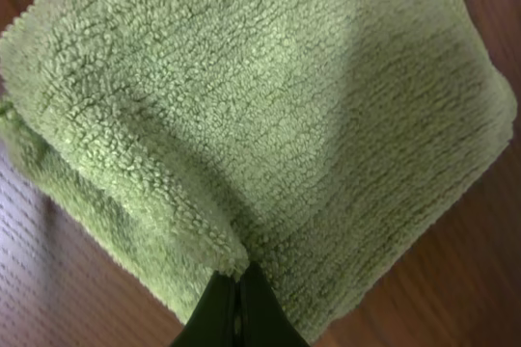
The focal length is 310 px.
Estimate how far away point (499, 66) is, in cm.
14.7
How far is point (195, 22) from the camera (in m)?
0.10
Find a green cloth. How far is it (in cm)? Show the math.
Position in the image: (245, 130)
Opposite edges: (19, 170), (484, 170)
Size in the image = 484 − 19 = 465 px
True size ≈ 17.0 cm
Distance = focal length × true size / size in the image = 310 × 17.0 / 465 = 11.3 cm
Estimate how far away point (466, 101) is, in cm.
11.7
